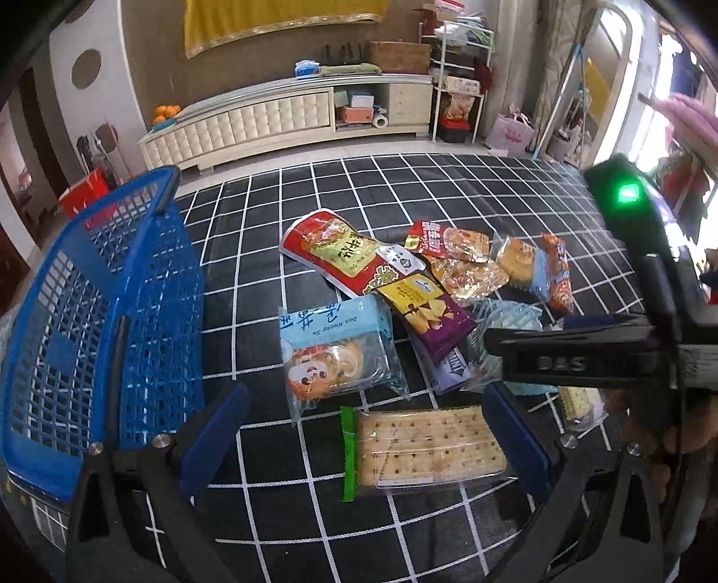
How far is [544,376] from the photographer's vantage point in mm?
102

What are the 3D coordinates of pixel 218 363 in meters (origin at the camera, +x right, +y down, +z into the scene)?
(-0.126, 0.055, 0.212)

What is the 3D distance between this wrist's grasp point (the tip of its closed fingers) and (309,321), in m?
0.08

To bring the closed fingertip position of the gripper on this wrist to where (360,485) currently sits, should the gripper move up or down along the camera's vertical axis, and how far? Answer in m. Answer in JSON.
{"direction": "down", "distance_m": 0.085}

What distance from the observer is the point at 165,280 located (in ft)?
0.53

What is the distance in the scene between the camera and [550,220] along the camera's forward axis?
0.33 m

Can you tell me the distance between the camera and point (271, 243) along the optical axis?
297mm

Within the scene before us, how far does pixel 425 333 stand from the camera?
7.57 inches

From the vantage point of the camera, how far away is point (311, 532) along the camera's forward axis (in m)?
0.14

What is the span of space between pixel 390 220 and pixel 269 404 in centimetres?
23.9

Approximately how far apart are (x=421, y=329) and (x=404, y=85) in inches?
63.07

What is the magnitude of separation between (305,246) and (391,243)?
0.09 metres

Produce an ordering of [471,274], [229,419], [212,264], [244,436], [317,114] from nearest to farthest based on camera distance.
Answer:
[229,419] < [244,436] < [471,274] < [212,264] < [317,114]

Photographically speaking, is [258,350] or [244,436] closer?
[244,436]

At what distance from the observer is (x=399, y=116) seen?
4.479 feet

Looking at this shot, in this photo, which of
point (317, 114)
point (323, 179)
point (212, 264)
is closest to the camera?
point (212, 264)

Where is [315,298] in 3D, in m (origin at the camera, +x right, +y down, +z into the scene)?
(-0.044, -0.003, 0.252)

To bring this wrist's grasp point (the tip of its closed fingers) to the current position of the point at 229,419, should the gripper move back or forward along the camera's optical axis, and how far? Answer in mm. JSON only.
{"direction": "back", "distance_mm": 42}

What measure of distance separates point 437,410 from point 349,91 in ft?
5.36

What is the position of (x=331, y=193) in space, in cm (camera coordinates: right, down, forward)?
(-4.3, -14.7, 35.5)

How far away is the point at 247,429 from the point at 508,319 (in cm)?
22.0

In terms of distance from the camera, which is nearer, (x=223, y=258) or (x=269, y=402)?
(x=269, y=402)

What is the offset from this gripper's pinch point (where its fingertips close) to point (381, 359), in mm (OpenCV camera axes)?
(12, 6, 54)

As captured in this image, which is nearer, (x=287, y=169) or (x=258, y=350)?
(x=258, y=350)

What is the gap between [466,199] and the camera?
35.0 centimetres

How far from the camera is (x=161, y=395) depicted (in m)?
0.13

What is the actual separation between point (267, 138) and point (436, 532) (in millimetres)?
1659
